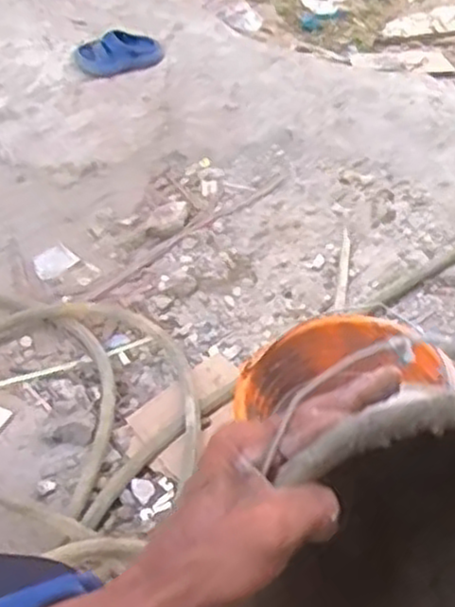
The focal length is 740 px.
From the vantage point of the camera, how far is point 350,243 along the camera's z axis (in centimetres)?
123.4

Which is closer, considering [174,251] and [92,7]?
[174,251]

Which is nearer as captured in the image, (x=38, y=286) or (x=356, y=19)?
(x=38, y=286)

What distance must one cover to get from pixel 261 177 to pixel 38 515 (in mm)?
745

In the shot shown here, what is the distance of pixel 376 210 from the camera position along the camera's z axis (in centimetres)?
127.0

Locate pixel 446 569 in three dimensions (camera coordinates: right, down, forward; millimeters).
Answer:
(179, 217, 589)

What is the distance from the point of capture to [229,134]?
1.511 metres

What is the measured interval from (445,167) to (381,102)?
0.204m

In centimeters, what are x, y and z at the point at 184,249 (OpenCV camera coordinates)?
(-7.1, -9.3, 130.5)

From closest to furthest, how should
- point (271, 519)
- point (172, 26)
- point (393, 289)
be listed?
point (271, 519) → point (393, 289) → point (172, 26)

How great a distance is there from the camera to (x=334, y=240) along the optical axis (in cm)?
124.9

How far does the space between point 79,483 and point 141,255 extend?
0.445m

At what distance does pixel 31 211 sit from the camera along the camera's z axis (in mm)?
1369

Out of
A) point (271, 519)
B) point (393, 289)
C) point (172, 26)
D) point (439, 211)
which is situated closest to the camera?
point (271, 519)

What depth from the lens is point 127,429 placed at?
1054 millimetres

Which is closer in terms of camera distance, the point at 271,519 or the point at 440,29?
the point at 271,519

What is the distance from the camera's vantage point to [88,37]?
1.631m

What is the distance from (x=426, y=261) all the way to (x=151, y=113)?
2.324 feet

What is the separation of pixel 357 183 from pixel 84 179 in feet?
1.698

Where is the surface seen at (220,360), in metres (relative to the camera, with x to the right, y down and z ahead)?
(-0.008, 0.086, 1.137)

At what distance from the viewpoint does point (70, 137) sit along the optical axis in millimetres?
1502

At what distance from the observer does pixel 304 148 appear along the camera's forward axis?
143.3 centimetres

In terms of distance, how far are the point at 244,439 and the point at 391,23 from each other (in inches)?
69.38
